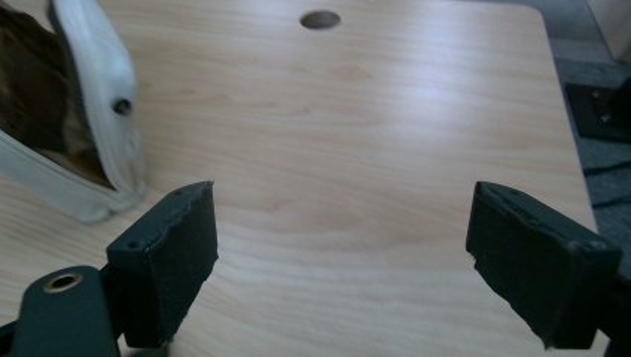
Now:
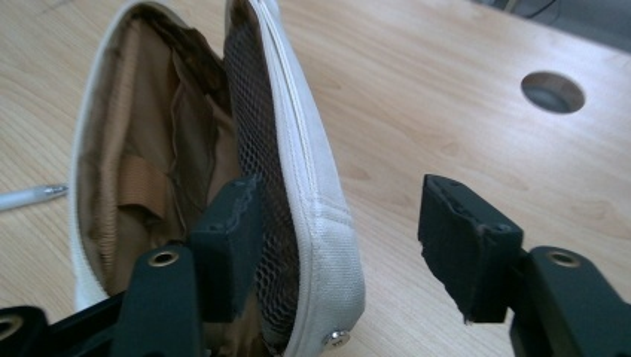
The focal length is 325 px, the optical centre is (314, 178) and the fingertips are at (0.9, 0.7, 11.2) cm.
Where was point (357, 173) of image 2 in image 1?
[185, 92]
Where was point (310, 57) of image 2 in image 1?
[142, 38]
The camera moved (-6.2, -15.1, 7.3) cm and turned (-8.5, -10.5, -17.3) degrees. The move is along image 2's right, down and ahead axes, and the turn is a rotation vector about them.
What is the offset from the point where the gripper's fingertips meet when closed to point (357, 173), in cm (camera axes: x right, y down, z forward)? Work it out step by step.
In image 1: (185, 92)
Lens distortion: small
Corrected for the turn = (185, 92) rotated by (8.5, 10.5, 17.3) degrees = (282, 17)
Disparity in y = 17 − 173 = -156 px
Pixels from centre = 17 − 178 = -161 px
Depth = (focal length × move down − pixels from centre × move ahead) / disparity = (325 × (-15.1) − (-161) × 7.3) / (-156) = (-4907.5 − (-1175.3)) / (-156) = -3732.2 / (-156) = 23.9 cm
Right of the camera = (x − centre x) × depth / focal length = (357 − 314) × 23.9 / 325 = 3.2 cm
Down from the camera = (y − centre y) × depth / focal length = (173 − 178) × 23.9 / 325 = -0.4 cm
From the fingertips = (right, down, depth) − fingertips = (3.2, -0.4, 23.9) − (0.9, 0.7, 11.2) = (2.3, -1.1, 12.7) cm
Between the fingers? no
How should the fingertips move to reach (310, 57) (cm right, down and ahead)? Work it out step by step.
In image 1: (142, 38)
Lens distortion: small
Corrected for the turn = (142, 38) rotated by (8.5, 10.5, 17.3) degrees = (256, -50)
Disparity in y = -50 − 57 = -107 px
Pixels from centre = -50 − 178 = -228 px
Depth = (focal length × move down − pixels from centre × move ahead) / disparity = (325 × (-15.1) − (-228) × 7.3) / (-107) = (-4907.5 − (-1664.4)) / (-107) = -3243.1 / (-107) = 30.3 cm
Right of the camera = (x − centre x) × depth / focal length = (310 − 314) × 30.3 / 325 = -0.4 cm
Down from the camera = (y − centre y) × depth / focal length = (57 − 178) × 30.3 / 325 = -11.3 cm
From the fingertips = (right, down, depth) − fingertips = (-0.4, -11.3, 30.3) − (0.9, 0.7, 11.2) = (-1.3, -12.0, 19.1) cm
Between the fingers? no
